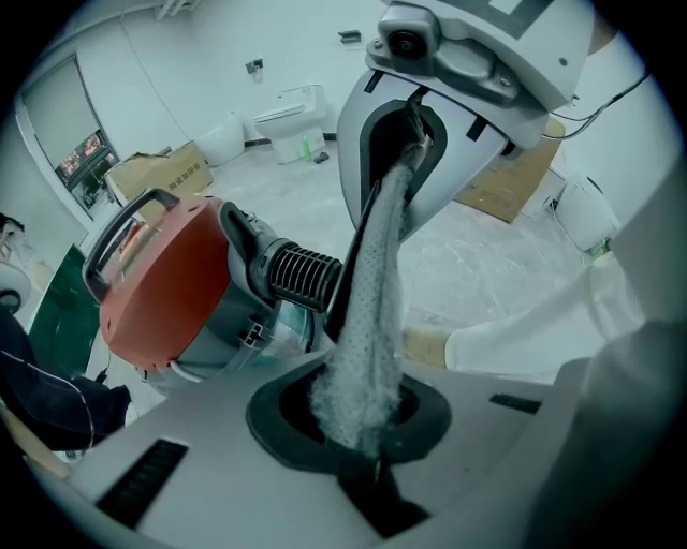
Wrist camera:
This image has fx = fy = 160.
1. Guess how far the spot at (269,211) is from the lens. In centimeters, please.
about 84 centimeters
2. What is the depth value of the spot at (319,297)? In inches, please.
about 4 inches
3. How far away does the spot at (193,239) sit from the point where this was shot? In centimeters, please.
about 10 centimeters
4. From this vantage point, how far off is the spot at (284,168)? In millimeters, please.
about 1190 millimeters
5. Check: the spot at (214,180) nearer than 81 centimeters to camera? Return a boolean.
false
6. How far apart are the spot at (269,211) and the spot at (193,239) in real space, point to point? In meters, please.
about 0.86 meters
